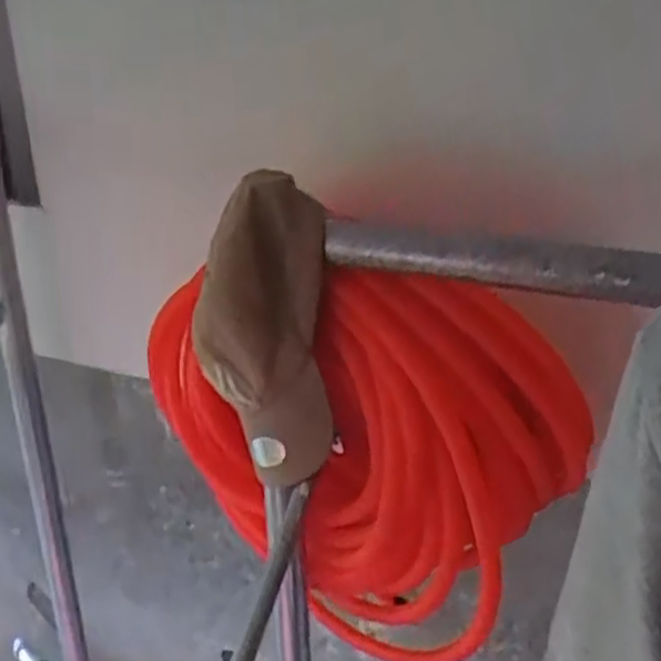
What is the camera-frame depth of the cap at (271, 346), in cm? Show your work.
Opposite edges: (256, 170), (268, 485)
Real size across the line of sight: about 31.1 cm
Apparent size = sqrt((268 - 256)^2 + (485 - 170)^2) = 315 px
Focal length: about 830 px
Distance = focal length * real size / apparent size = 830 * 31.1 / 315 = 81.9 cm
